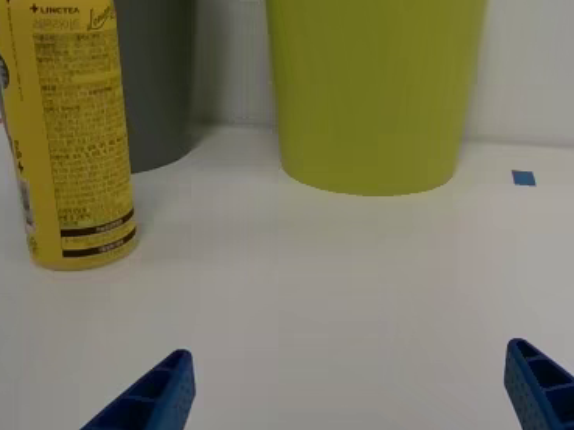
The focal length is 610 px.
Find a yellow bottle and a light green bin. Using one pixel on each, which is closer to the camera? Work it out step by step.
Yellow bottle: pixel (53, 33), depth ≈ 30.9 cm
Light green bin: pixel (375, 22), depth ≈ 43.1 cm
Compare the depths: 30.9 < 43.1
Closer to the camera: yellow bottle
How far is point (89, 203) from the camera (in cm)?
34.7
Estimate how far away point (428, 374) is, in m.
0.284
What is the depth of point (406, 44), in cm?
44.0
